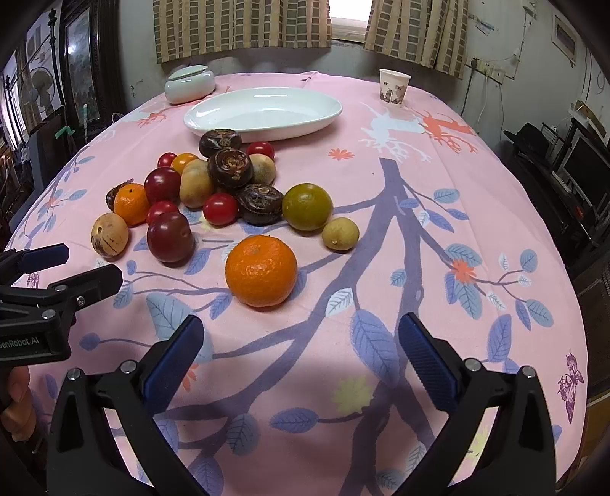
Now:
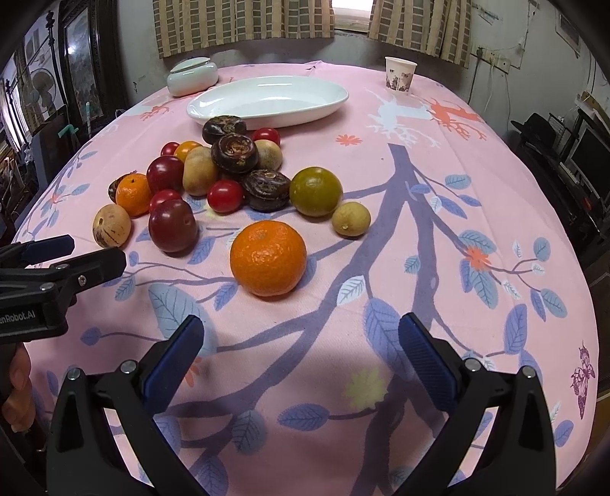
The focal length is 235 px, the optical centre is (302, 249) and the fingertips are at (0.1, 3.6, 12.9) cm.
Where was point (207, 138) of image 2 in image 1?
[204, 151]
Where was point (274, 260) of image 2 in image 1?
[267, 274]
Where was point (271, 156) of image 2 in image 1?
[265, 170]
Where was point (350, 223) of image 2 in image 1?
[340, 238]
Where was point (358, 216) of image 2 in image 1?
[347, 232]
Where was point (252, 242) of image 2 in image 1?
[246, 257]
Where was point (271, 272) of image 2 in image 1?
[264, 286]
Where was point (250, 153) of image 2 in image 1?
[245, 168]
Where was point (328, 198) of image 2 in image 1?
[319, 215]
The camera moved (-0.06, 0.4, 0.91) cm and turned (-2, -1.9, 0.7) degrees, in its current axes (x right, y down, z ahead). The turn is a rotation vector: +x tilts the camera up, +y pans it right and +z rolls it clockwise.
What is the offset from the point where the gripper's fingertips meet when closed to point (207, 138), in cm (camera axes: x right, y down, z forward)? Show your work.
In image 1: (204, 151)
Lens distortion: too large to triangulate
Depth by eye: about 19.5 cm
Right of the camera: about -9.1 cm
Down from the camera: about -10.6 cm
From the fingertips = (right, down, depth) - fingertips = (-9.1, -10.6, 19.5) - (0.1, 3.6, 12.9) = (-9.2, -14.2, 6.6) cm
Between the fingers? no
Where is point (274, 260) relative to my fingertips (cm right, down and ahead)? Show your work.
In image 1: (267, 274)
Lens distortion: small
Corrected for the turn = (267, 274) rotated by (2, 1.9, -0.7) degrees = (275, 266)
Shift in y = 266 - 260 = 6 px, too small to triangulate
Depth by eye: about 12.3 cm
Right of the camera = (x - centre x) * depth / focal length = (274 - 302) * 12.3 / 235 = -1.5 cm
Down from the camera = (y - centre y) * depth / focal length = (260 - 249) * 12.3 / 235 = 0.6 cm
From the fingertips = (right, down, depth) - fingertips = (-1.5, 0.6, 12.3) - (0.1, 3.6, 12.9) = (-1.6, -3.0, -0.6) cm
Between the fingers? no
